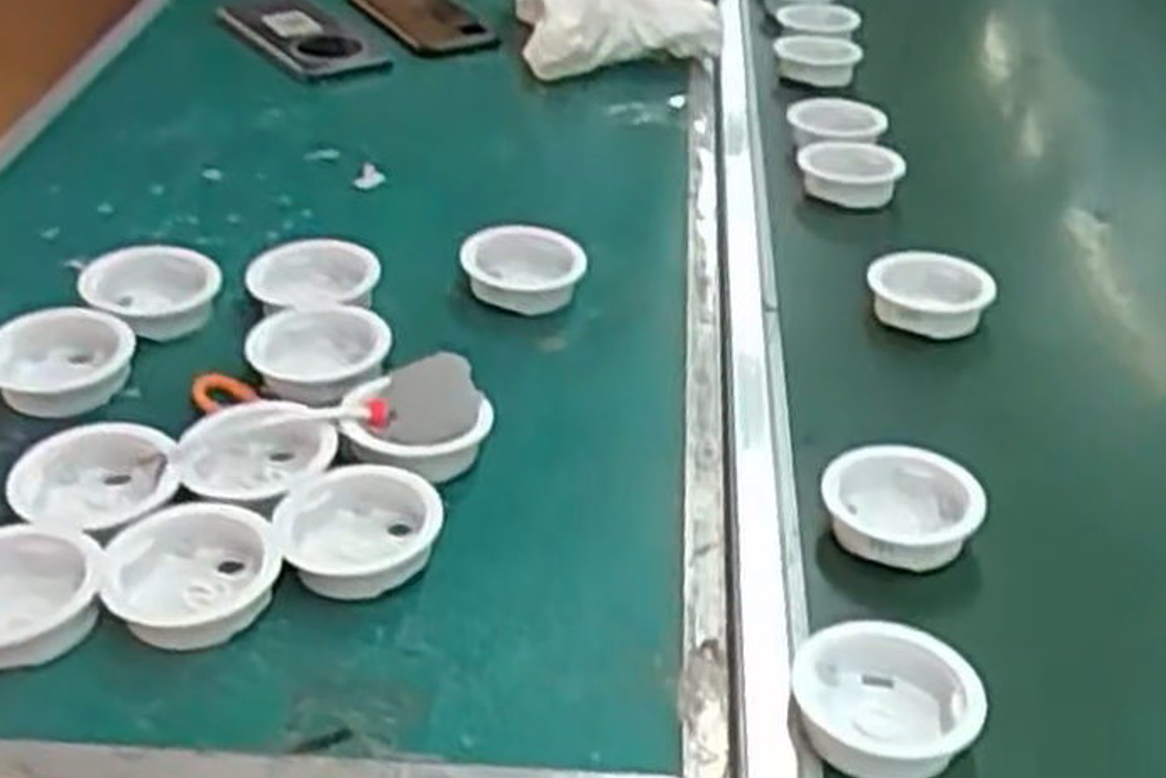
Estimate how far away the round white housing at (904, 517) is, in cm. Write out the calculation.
Endpoints: (821, 502), (987, 502)
Physical size ≈ 7.7 cm
Size in the image = 987 - 821 = 166 px
Focal length ≈ 1320 px
Depth = focal length * physical size / size in the image = 1320 * 7.7 / 166 = 61.2 cm
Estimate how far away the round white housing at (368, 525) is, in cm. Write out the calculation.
Endpoints: (271, 522), (444, 522)
Physical size ≈ 7.6 cm
Size in the image = 444 - 271 = 173 px
Depth = focal length * physical size / size in the image = 1320 * 7.6 / 173 = 58.0 cm
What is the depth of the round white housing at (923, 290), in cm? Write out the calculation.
Endpoints: (868, 293), (997, 293)
Physical size ≈ 7.5 cm
Size in the image = 997 - 868 = 129 px
Depth = focal length * physical size / size in the image = 1320 * 7.5 / 129 = 76.7 cm
